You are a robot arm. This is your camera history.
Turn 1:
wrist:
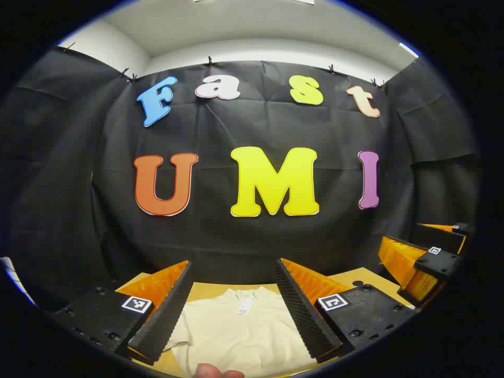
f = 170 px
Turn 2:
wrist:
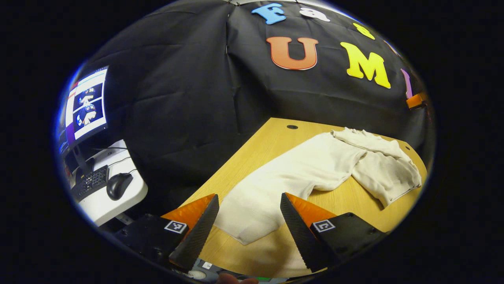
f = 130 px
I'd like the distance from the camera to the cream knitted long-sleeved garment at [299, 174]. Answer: 0.250 m
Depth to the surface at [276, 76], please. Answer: 0.591 m
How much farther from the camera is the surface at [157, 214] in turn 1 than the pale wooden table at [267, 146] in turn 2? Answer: 0.218 m
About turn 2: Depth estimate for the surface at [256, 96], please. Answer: 0.686 m
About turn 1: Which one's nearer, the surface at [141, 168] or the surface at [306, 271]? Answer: The surface at [306, 271]
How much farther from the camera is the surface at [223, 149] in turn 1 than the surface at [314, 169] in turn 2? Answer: 0.382 m
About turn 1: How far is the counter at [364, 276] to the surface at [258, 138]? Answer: 0.820 m
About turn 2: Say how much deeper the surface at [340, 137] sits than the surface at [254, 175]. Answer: 0.125 m
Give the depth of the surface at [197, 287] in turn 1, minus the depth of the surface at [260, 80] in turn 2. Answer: -0.113 m
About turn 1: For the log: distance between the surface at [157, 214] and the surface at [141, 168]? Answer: 0.243 m
